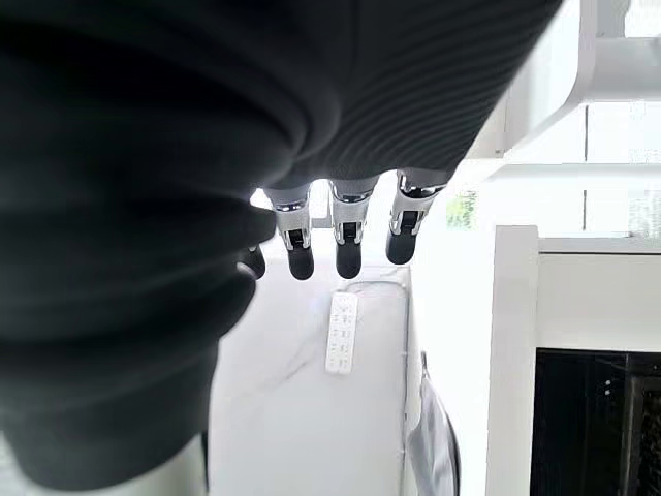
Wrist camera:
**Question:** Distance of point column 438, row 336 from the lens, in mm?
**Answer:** 522 mm.

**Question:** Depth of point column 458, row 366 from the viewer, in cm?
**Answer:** 42.2 cm.

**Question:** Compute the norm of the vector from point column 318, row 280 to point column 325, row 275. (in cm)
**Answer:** 2.5 cm.

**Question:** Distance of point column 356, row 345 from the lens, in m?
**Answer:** 0.892 m.

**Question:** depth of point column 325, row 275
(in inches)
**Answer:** 34.8 in.

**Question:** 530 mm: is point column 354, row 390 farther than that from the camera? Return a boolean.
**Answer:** True

